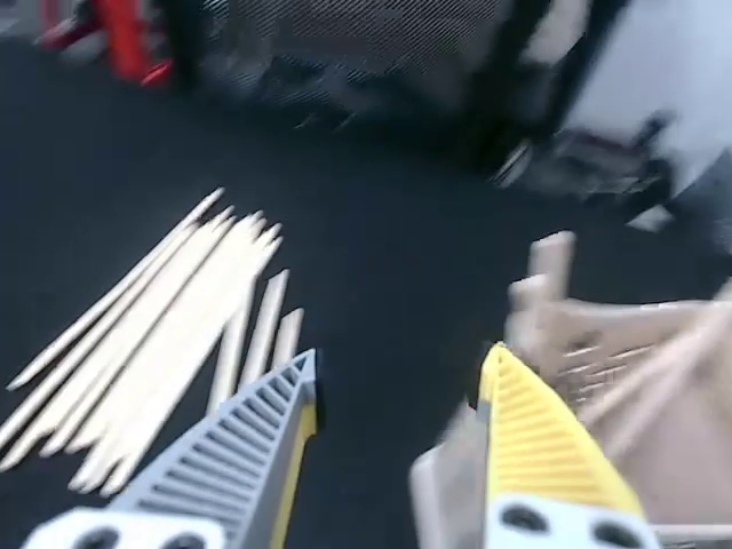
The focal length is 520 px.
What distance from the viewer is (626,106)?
140.4 centimetres

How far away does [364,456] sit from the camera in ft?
0.947

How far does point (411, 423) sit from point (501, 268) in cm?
14.2

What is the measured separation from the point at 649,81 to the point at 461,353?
1320 mm

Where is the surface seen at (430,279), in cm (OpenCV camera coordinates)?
(5.5, 0.9, 36.7)

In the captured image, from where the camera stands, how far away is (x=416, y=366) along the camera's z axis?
0.325m

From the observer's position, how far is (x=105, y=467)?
0.268 m

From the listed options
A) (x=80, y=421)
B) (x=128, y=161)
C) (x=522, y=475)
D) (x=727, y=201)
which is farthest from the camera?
(x=727, y=201)

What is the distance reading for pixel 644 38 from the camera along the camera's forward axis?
127.8 cm

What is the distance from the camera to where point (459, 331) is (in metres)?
0.345

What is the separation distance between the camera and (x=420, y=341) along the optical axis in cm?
33.6

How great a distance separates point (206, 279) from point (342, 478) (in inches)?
5.96

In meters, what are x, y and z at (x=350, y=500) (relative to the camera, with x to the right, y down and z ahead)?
(-0.002, 0.123, 0.275)

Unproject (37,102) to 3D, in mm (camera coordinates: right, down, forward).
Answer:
(-253, -132, 417)

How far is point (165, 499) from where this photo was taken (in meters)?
0.080

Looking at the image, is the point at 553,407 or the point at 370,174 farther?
the point at 370,174

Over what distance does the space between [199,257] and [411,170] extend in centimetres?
18.7

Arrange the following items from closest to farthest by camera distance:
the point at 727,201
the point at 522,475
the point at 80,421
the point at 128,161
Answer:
the point at 522,475
the point at 80,421
the point at 128,161
the point at 727,201

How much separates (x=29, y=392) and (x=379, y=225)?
0.244 m

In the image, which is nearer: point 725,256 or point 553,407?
point 553,407

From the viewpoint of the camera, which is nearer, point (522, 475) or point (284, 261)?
point (522, 475)

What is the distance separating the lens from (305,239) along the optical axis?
0.373m

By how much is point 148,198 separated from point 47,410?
6.24 inches
